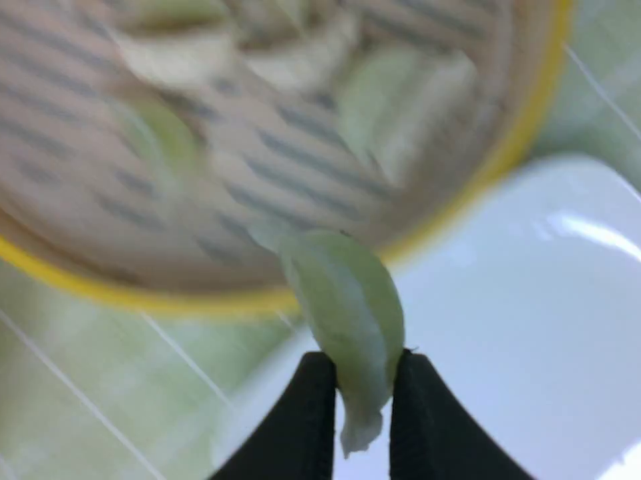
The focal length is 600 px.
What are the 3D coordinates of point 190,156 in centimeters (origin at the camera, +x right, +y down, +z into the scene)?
(-5.4, -3.5, 25.7)

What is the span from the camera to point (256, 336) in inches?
11.47

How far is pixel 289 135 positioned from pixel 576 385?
184mm

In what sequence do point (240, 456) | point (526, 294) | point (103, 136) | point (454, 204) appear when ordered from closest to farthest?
point (240, 456), point (454, 204), point (103, 136), point (526, 294)

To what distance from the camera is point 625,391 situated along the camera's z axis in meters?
0.291

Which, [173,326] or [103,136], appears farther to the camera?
[173,326]

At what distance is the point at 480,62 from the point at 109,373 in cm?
21.8

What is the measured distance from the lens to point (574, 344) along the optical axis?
29.0 centimetres

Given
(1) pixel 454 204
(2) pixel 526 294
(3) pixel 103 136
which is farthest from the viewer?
(2) pixel 526 294

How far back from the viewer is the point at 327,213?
0.261 meters

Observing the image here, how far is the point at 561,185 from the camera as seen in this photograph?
0.906ft

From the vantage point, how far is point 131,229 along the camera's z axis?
0.251 meters

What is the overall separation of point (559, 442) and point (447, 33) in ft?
0.661

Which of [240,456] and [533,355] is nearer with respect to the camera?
[240,456]

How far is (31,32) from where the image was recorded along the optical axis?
0.252 m

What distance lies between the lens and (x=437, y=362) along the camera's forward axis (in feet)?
0.945

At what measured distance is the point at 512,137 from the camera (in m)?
0.223

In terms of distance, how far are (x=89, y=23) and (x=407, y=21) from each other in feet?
0.435

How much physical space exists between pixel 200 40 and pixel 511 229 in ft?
0.536

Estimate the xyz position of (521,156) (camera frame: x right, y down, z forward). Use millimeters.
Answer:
(98, -41, 291)

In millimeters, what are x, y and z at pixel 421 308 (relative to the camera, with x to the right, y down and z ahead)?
(49, 33, 287)

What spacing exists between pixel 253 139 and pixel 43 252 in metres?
0.093

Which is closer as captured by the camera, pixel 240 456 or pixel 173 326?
pixel 240 456
